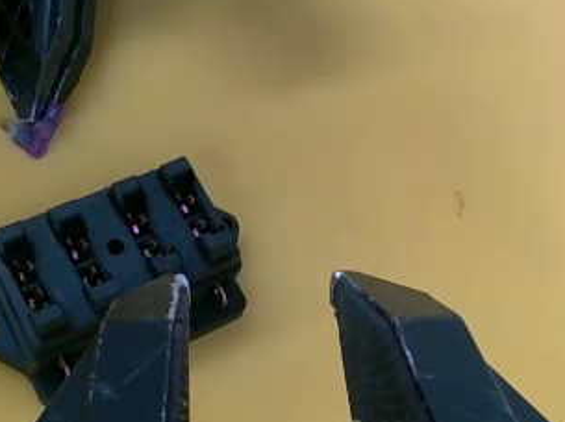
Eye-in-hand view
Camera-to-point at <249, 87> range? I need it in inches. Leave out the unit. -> 10.0
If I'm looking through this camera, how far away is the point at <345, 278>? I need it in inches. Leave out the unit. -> 3.9
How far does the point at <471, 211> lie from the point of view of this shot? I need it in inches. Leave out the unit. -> 10.1
